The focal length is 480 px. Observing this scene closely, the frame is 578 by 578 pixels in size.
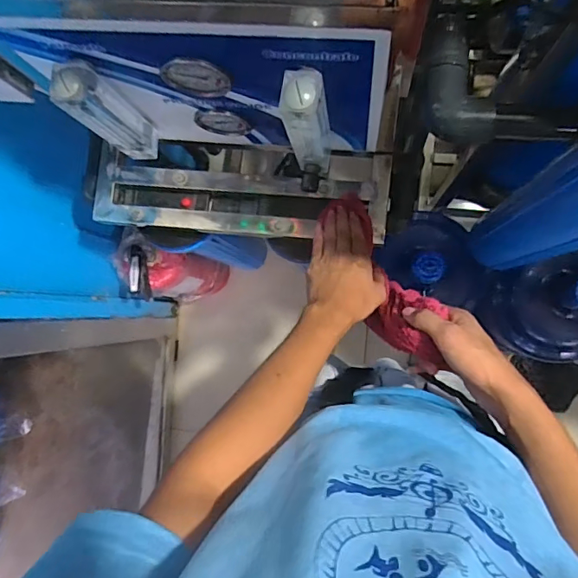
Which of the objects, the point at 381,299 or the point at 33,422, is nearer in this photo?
the point at 381,299

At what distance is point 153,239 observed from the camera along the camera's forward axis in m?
0.720

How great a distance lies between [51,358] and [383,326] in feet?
4.208

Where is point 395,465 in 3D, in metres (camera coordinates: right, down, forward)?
(0.076, 0.126, 0.346)

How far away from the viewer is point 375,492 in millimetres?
319

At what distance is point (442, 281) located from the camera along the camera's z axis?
97.7cm

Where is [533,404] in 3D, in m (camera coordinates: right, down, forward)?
(0.204, 0.096, 0.404)

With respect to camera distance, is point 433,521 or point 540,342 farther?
point 540,342

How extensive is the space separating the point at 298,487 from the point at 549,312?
0.820 m

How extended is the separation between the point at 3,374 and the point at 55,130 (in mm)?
923

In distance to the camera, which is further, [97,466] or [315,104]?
[97,466]

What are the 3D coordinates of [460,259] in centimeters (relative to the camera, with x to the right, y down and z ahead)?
(34.1, -5.9, 96.0)

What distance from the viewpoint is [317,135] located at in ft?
1.530

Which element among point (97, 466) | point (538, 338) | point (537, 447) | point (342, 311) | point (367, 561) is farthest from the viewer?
point (97, 466)

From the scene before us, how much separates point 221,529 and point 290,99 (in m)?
0.331

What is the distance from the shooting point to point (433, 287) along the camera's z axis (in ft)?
3.254

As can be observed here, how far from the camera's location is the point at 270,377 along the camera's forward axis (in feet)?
1.424

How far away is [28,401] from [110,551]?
1.405 meters

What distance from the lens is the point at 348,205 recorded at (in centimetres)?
62.6

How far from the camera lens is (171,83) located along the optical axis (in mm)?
468

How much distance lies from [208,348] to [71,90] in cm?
101.8

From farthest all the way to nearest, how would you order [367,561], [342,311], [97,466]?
[97,466]
[342,311]
[367,561]

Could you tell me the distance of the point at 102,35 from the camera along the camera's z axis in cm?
43.2
